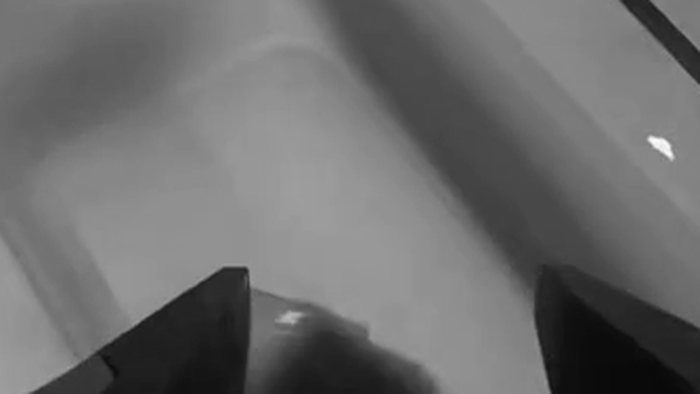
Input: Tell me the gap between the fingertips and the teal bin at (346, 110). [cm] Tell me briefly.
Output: Approximately 12.6 cm.
